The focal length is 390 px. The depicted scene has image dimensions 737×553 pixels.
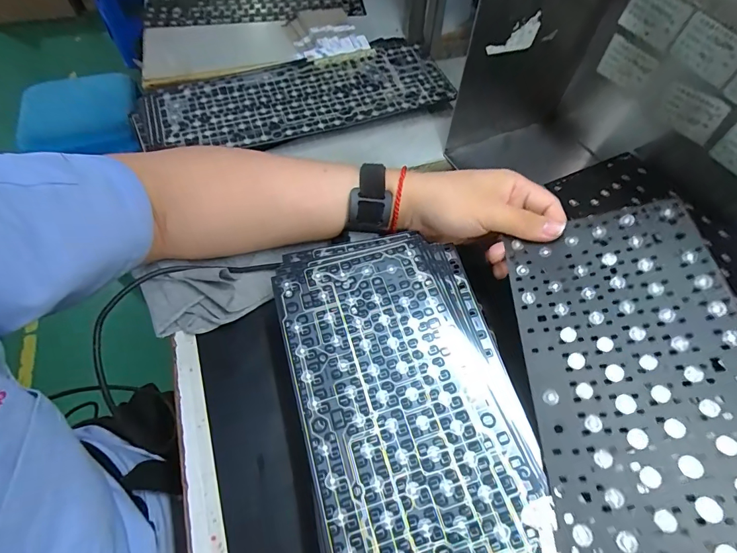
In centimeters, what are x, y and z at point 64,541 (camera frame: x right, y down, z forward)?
(-17.0, 14.9, 21.8)

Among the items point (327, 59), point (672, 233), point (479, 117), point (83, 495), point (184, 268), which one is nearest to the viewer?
point (83, 495)

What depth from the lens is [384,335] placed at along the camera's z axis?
280mm

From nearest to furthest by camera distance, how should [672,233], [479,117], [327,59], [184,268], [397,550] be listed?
[397,550], [672,233], [184,268], [479,117], [327,59]

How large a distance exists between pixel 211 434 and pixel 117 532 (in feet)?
0.260

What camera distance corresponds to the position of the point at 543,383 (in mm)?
245

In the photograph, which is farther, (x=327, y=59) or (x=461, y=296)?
(x=327, y=59)

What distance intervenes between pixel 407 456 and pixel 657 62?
453 millimetres

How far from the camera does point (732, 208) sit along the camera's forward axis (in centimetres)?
39.2

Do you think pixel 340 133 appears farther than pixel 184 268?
Yes

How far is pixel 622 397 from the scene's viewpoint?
0.739ft

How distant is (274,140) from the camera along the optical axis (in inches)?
17.27

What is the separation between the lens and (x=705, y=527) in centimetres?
18.1

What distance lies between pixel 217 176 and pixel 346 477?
0.244m

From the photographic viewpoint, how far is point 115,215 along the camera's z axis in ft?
0.914

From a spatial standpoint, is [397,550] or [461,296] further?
[461,296]

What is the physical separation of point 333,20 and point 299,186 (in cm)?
34.5

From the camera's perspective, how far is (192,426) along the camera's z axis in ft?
0.973

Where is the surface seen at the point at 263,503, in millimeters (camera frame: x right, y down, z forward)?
(-74, 159, 273)

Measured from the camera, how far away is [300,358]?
0.272 meters

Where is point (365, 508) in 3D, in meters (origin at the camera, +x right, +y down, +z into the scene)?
(-0.002, 0.133, 0.223)

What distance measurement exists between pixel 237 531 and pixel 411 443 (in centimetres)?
13.7

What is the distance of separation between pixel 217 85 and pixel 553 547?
20.76 inches
